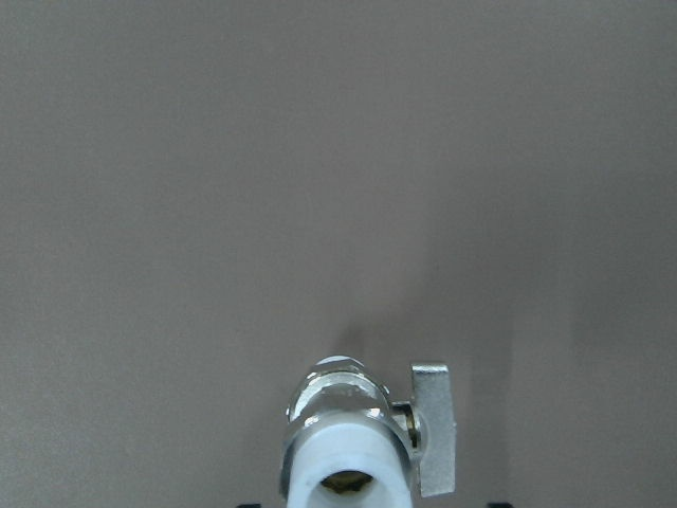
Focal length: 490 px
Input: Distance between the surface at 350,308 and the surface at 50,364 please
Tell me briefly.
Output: I get 14.0 centimetres.
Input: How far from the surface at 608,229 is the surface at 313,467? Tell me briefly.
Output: The distance is about 17.3 centimetres.
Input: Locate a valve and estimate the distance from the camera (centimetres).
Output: 350,443, 14.5 centimetres
